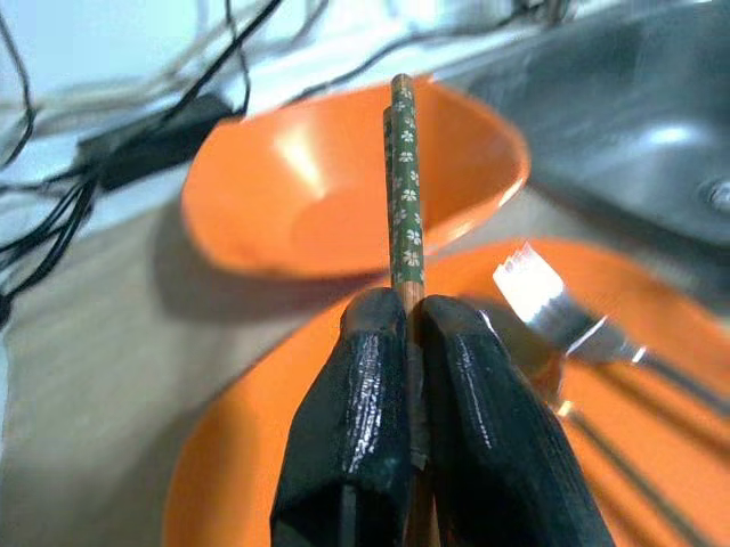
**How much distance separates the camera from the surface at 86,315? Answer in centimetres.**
27.5 centimeters

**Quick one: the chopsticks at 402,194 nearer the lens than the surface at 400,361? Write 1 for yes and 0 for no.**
0

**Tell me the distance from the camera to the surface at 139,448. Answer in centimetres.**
20.4 centimeters

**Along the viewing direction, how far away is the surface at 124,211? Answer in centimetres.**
35.7 centimeters

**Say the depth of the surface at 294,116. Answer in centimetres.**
32.0 centimeters

